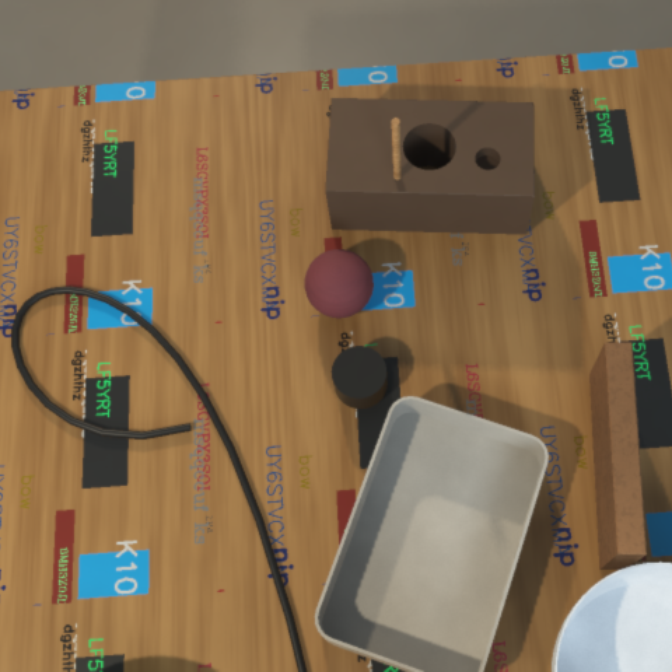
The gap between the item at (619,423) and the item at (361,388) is 12 cm.
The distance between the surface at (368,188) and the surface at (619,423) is 21 cm.
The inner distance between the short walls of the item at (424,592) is 14 cm.
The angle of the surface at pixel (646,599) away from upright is 90°.
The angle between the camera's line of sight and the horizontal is 69°.
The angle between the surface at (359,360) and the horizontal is 0°.
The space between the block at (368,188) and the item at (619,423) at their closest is 10 cm.
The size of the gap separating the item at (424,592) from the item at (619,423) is 3 cm.
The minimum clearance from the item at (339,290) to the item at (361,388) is 2 cm.
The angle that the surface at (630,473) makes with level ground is 0°.
